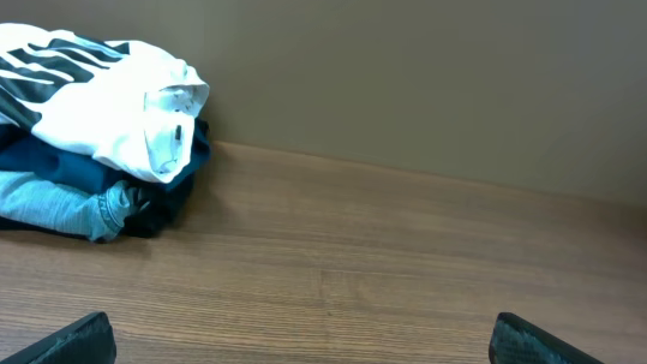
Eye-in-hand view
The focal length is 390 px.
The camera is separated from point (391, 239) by 46.7 cm.
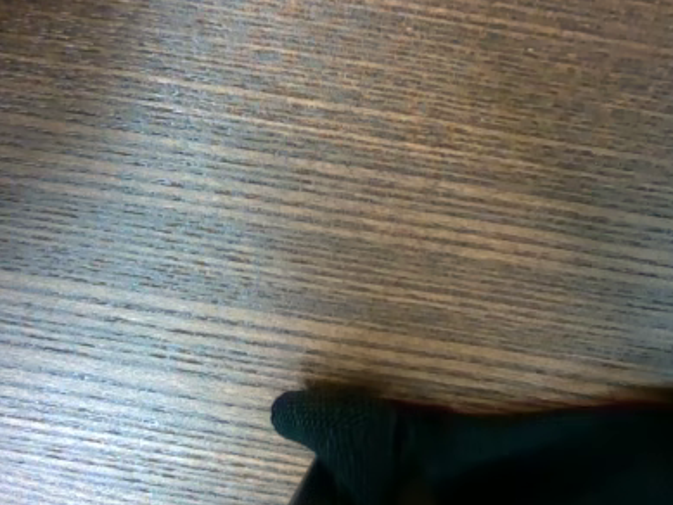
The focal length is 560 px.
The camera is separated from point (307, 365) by 9.5 cm.
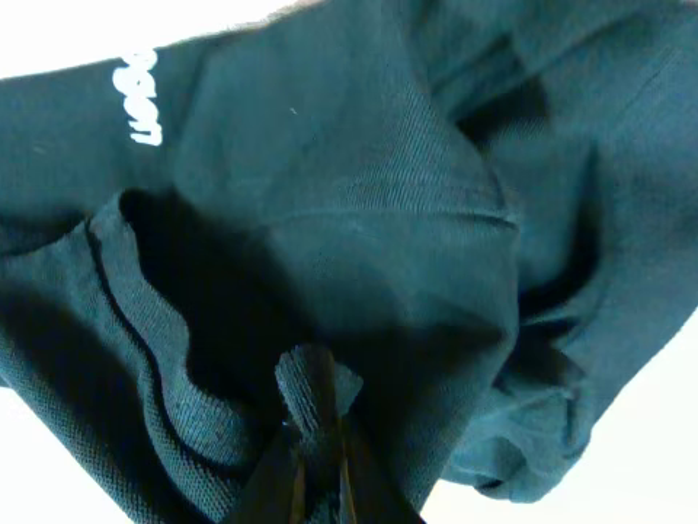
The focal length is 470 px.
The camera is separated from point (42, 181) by 19.9 cm.
